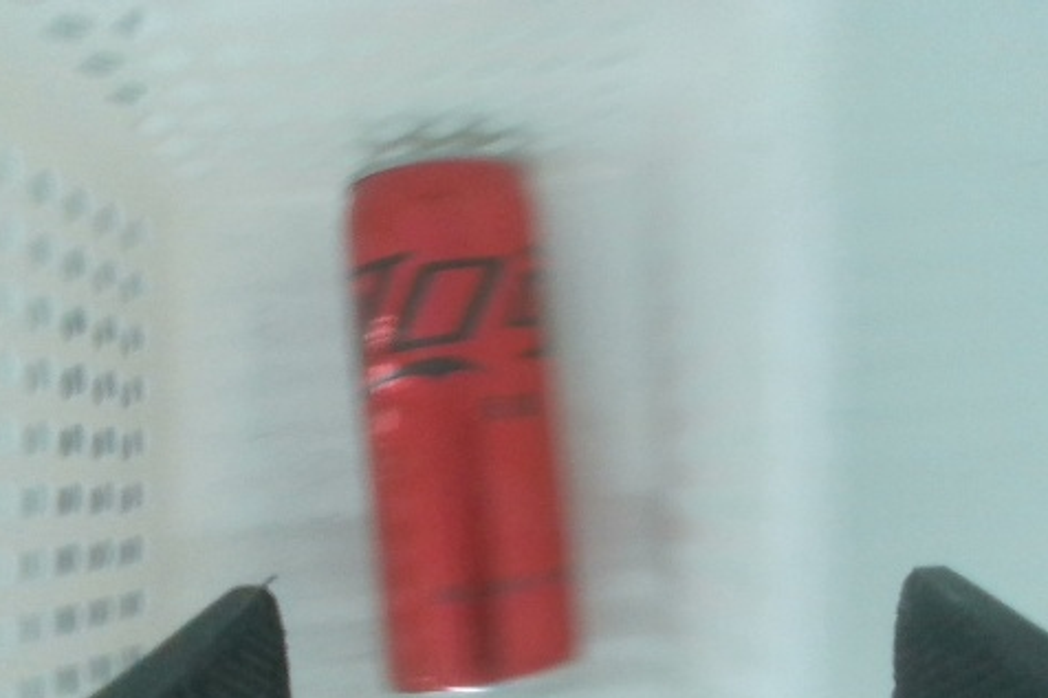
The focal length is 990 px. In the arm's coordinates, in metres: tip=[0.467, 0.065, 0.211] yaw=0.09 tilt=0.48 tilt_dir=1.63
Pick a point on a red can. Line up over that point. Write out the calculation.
Red can: pixel (472, 527)
Where the gripper would land: (576, 561)
Gap right in the image ≈ -0.024 m
Gap up in the image ≈ 0.011 m
Image right, in the arm's axes = (cos(yaw), sin(yaw)) = (cos(0.09), sin(0.09)) = (0.996, 0.090)
Image up, in the arm's axes = (-sin(yaw), cos(yaw)) = (-0.090, 0.996)
Move = gap right × image right + gap up × image up = -0.024 × (0.996, 0.090) + 0.011 × (-0.090, 0.996) = (-0.025, 0.009) m
Goal = tip + move = (0.467, 0.065) + (-0.025, 0.009) = (0.442, 0.074) m
Distance to move = √((-0.025)² + 0.009²) = 0.027 m
Lined up before the move (within 0.02 m)? 0.027 ≥ 0.02, so no
